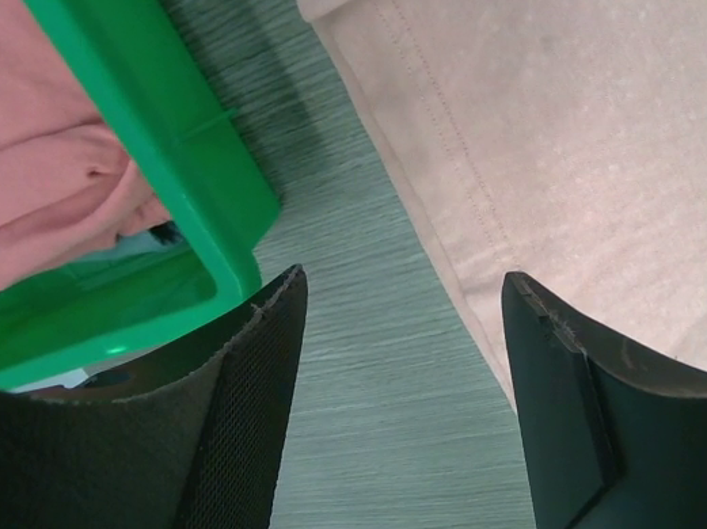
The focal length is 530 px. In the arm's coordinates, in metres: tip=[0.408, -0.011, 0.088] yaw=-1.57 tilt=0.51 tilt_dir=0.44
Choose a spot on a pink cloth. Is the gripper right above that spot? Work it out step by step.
Pink cloth: pixel (68, 191)
Going straight down, the gripper lands at: (451, 187)
Gap right in the picture ≈ -0.144 m
Gap up in the picture ≈ 0.000 m
Picture right, in the arm's axes = (cos(yaw), sin(yaw)) = (cos(-1.57), sin(-1.57)) = (0.001, -1.000)
Picture up, in the arm's axes = (-sin(yaw), cos(yaw)) = (1.000, 0.001)
Move = gap right × picture right + gap up × picture up = -0.144 × (0.001, -1.000) + 0.000 × (1.000, 0.001) = (0.000, 0.144) m
Target = tip + move = (0.408, -0.011) + (0.000, 0.144) = (0.408, 0.133) m
Distance to move = √(0.000² + 0.144²) = 0.144 m
Lined up (within 0.02 m)? 0.144 ≥ 0.02, so no
